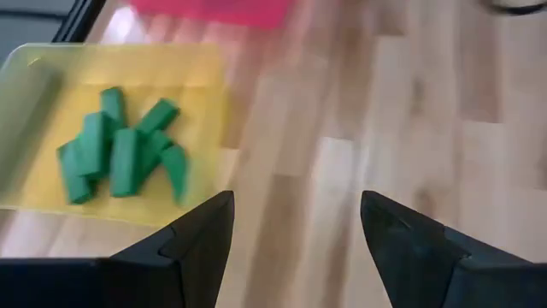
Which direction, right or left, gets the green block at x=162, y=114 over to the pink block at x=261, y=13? Right.
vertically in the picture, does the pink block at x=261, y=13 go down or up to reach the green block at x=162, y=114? Down.
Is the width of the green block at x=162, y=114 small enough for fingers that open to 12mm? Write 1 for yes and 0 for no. 0
